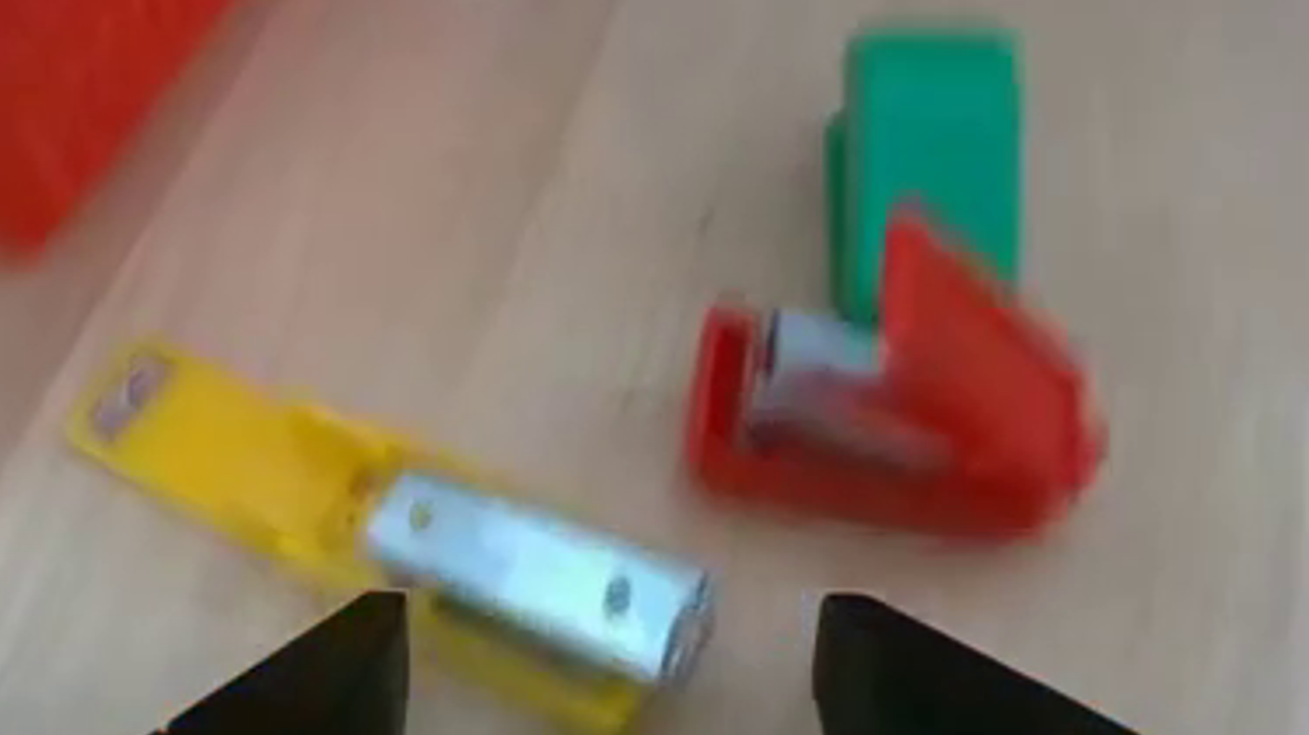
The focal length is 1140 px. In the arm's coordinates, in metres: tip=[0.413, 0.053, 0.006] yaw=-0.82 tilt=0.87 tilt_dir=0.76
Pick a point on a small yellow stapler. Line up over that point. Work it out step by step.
Small yellow stapler: at (390, 537)
Spot straight below the gripper: (607, 647)
Gap right in the image ≈ -0.022 m
Gap up in the image ≈ 0.013 m
Image right, in the arm's axes = (cos(yaw), sin(yaw)) = (cos(-0.82), sin(-0.82)) = (0.682, -0.731)
Image up, in the arm's axes = (-sin(yaw), cos(yaw)) = (0.731, 0.682)
Move = gap right × image right + gap up × image up = -0.022 × (0.682, -0.731) + 0.013 × (0.731, 0.682) = (-0.006, 0.025) m
New position = tip + move = (0.413, 0.053) + (-0.006, 0.025) = (0.407, 0.078) m
Length of the move = √((-0.006)² + 0.025²) = 0.026 m
Lined up already (within 0.02 m)? 0.026 ≥ 0.02, so no
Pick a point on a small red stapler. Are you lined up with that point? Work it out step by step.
Small red stapler: at (897, 418)
Spot straight below the gripper: (607, 647)
Gap right in the image ≈ 0.028 m
Gap up in the image ≈ 0.018 m
Image right, in the arm's axes = (cos(yaw), sin(yaw)) = (cos(-0.82), sin(-0.82)) = (0.682, -0.731)
Image up, in the arm's axes = (-sin(yaw), cos(yaw)) = (0.731, 0.682)
Move = gap right × image right + gap up × image up = 0.028 × (0.682, -0.731) + 0.018 × (0.731, 0.682) = (0.032, -0.008) m
New position = tip + move = (0.413, 0.053) + (0.032, -0.008) = (0.445, 0.045) m
Length of the move = √(0.032² + (-0.008)²) = 0.033 m
Lined up (within 0.02 m)? 0.033 ≥ 0.02, so no
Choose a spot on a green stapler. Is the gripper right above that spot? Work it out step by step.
Green stapler: at (925, 138)
Spot straight below the gripper: (607, 647)
Gap right in the image ≈ 0.037 m
Gap up in the image ≈ 0.053 m
Image right, in the arm's axes = (cos(yaw), sin(yaw)) = (cos(-0.82), sin(-0.82)) = (0.682, -0.731)
Image up, in the arm's axes = (-sin(yaw), cos(yaw)) = (0.731, 0.682)
Move = gap right × image right + gap up × image up = 0.037 × (0.682, -0.731) + 0.053 × (0.731, 0.682) = (0.064, 0.009) m
New position = tip + move = (0.413, 0.053) + (0.064, 0.009) = (0.477, 0.062) m
Length of the move = √(0.064² + 0.009²) = 0.065 m
Lined up (within 0.02 m)? 0.065 ≥ 0.02, so no
